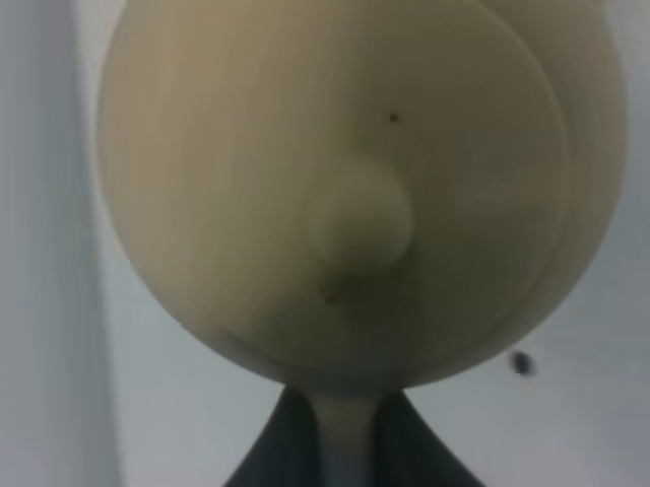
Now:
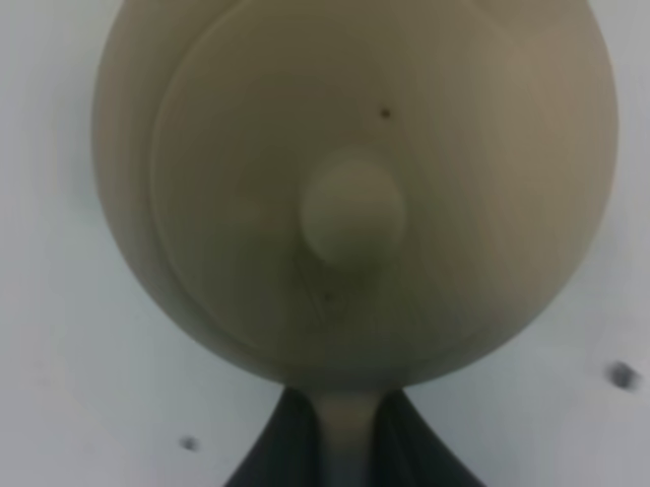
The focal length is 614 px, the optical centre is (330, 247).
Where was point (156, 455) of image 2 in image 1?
out of view
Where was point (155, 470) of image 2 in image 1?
out of view
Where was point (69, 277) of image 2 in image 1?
[249, 383]
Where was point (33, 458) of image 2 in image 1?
out of view
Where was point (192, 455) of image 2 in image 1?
out of view
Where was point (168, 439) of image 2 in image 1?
out of view
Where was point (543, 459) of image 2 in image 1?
out of view
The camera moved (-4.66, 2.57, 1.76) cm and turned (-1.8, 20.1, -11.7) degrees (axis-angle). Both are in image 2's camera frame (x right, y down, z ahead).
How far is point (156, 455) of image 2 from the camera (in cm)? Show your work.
In image 1: out of view, so can't triangulate
Depth ≈ 25.7 cm
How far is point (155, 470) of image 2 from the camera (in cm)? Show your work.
In image 1: out of view, so can't triangulate
Depth ≈ 25.8 cm
